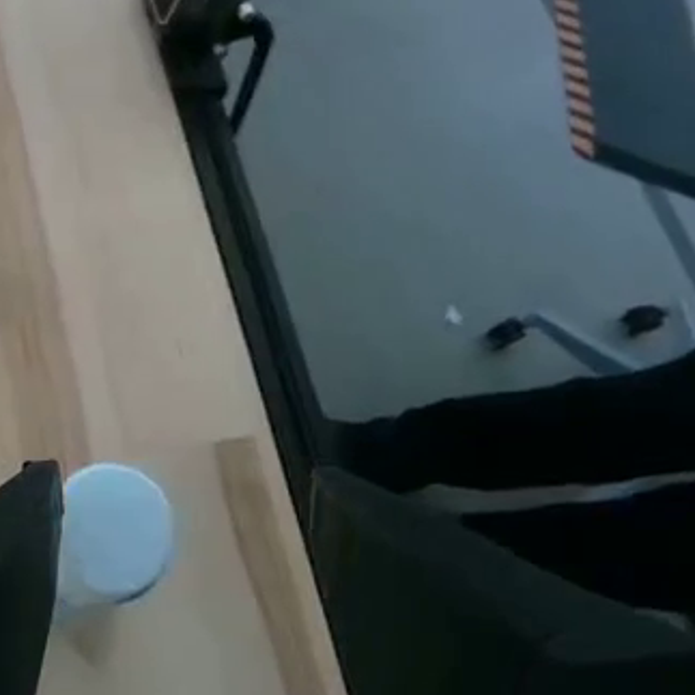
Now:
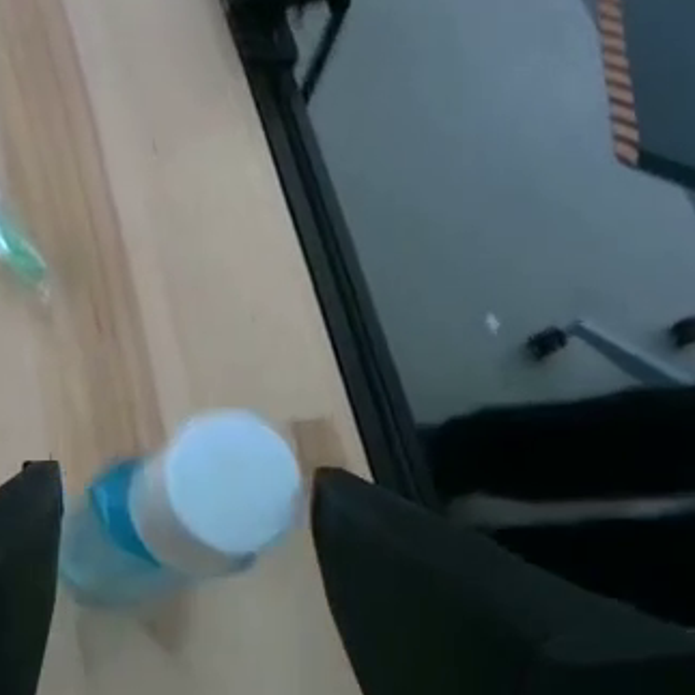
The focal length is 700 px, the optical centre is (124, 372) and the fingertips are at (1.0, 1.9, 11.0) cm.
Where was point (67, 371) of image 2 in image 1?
out of view
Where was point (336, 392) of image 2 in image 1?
[258, 414]
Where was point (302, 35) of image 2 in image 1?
[229, 66]
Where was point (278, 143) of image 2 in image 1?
[205, 170]
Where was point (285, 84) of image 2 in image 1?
[213, 115]
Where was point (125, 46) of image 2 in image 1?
[58, 80]
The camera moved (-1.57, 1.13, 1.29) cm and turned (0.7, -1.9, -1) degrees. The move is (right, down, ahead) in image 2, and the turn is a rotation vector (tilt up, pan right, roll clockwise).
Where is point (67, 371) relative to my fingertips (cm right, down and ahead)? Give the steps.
In image 1: out of view, so can't triangulate
Depth by eye ≈ 20.6 cm
Right of the camera = (x - centre x) × depth / focal length = (67 - 124) × 20.6 / 700 = -1.7 cm
Down from the camera = (y - centre y) × depth / focal length = (371 - 372) × 20.6 / 700 = 0.0 cm
Offset = (right, down, depth) - fingertips = (-1.7, 0.0, 20.6) - (1.0, 1.9, 11.0) = (-2.7, -1.9, 9.6) cm
If I closed now, would that point be between the fingertips? no
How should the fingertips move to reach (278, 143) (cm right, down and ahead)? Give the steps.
In image 1: (205, 170)
Lens distortion: small
Corrected for the turn = (205, 170) rotated by (-0.7, 1.9, 1) degrees = (232, 180)
Parallax in x = 232 - 278 = -46 px
Pixels from centre = 232 - 124 = 108 px
Depth = (focal length × move right - pixels from centre × move ahead) / parallax = (700 × (-1.57) - 108 × 1.29) / (-46) = (-1099 - 139.32) / (-46) = -1238.32 / (-46) = 26.9 cm
Right of the camera = (x - centre x) × depth / focal length = (278 - 124) × 26.9 / 700 = 5.9 cm
Down from the camera = (y - centre y) × depth / focal length = (143 - 372) × 26.9 / 700 = -8.8 cm
Offset = (right, down, depth) - fingertips = (5.9, -8.8, 26.9) - (1.0, 1.9, 11.0) = (4.9, -10.7, 15.9) cm
If I closed now, would that point be between the fingertips? no
